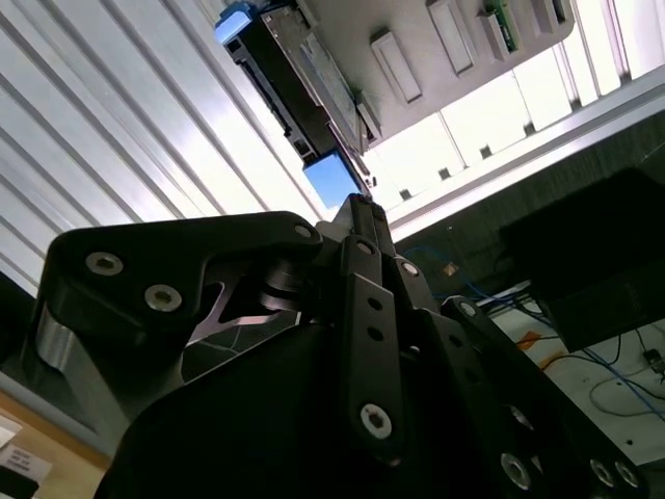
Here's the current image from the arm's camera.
Camera distance of the point at [626, 413]?
Around 1577mm.
How far does the camera sit from the point at [94, 386]?
Around 71mm.
I'd like the distance from the camera to the point at [106, 319].
Around 71mm.
How long would a straight line from the point at [94, 386] to the point at [130, 171] be?
Around 356mm.
Work out how far the point at [626, 413] is from the point at [145, 254].
Around 2010mm.
Which is nearer in depth, the point at [130, 171] or the point at [371, 270]?
The point at [371, 270].
